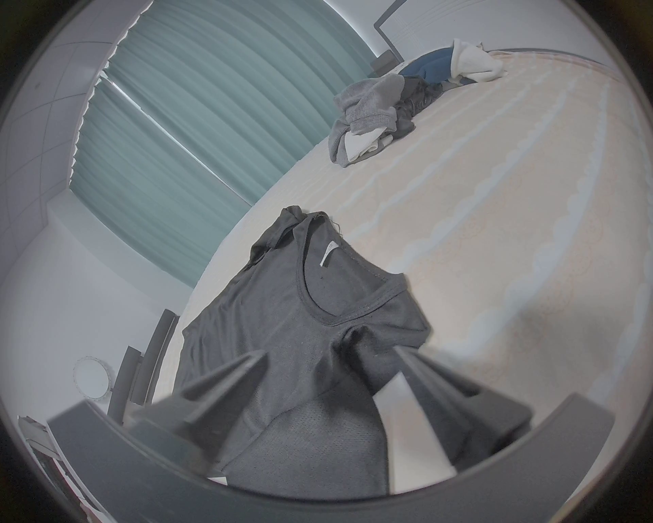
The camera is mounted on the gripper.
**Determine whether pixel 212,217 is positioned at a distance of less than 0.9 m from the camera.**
no

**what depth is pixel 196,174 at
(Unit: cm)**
132 cm

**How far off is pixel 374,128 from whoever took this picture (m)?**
0.26 m

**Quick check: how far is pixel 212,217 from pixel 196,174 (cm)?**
45 cm

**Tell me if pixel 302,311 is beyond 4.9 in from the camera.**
yes

